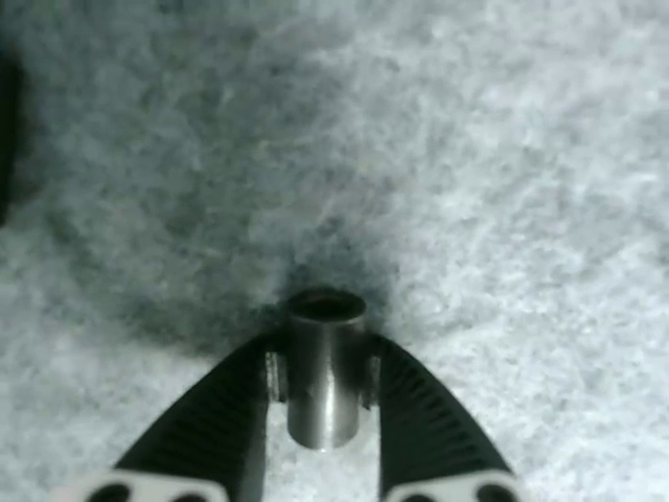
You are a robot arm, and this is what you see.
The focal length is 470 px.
In this picture, how far from the camera is the grey carpet at (502, 158)? Give it in m. Round it.
=> 0.10
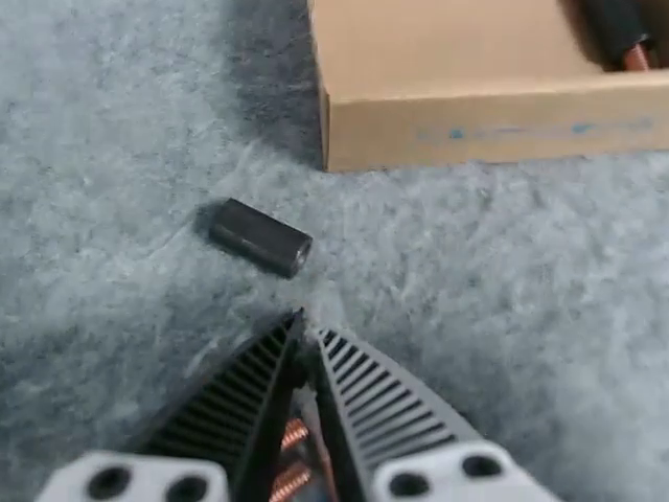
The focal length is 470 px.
In this picture, how far from the camera is the carpet at (523, 294)? Give it in m. Round it.
=> 0.17
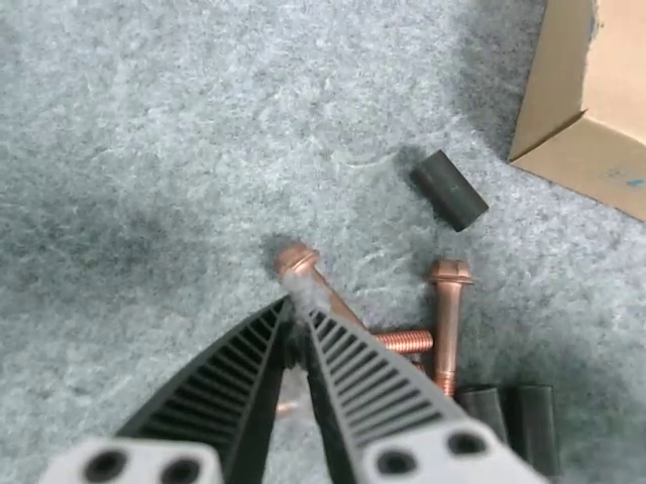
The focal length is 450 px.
In this picture, how far from the camera is the copper bolt at (298, 262)? Give it in m. Round it.
=> 0.18
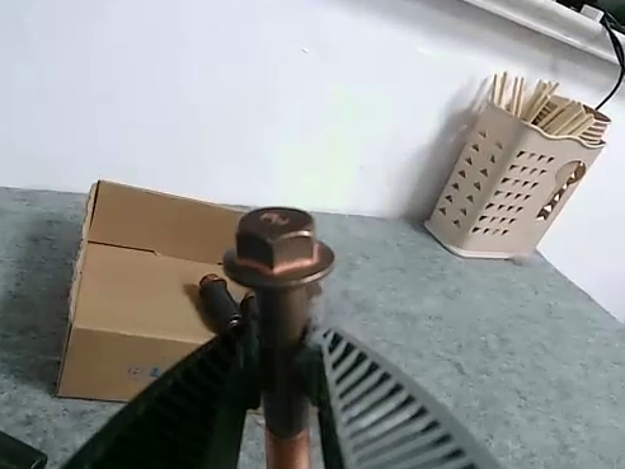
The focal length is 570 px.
In this picture, how far from the camera is the spot at (50, 281)? Give it in m. Round it.
=> 0.36
